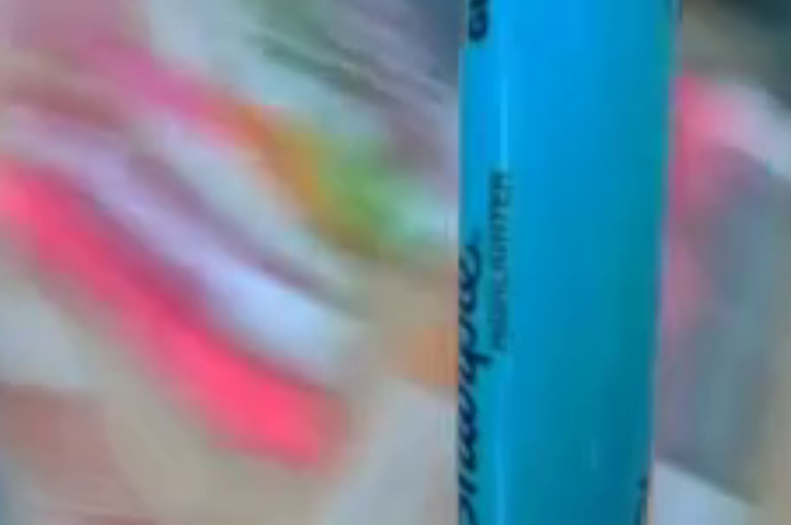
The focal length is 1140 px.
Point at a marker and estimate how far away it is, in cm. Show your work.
Location: (561, 260)
Edges: (460, 397), (652, 399)
Size in pixels = sqrt((652 - 460)**2 + (399 - 397)**2) = 192 px
Physical size ~ 1.5 cm
Depth = focal length * physical size / size in pixels = 1140 * 1.5 / 192 = 8.9 cm
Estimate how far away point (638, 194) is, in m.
0.084
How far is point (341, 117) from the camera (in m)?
0.277
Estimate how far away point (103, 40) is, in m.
0.308
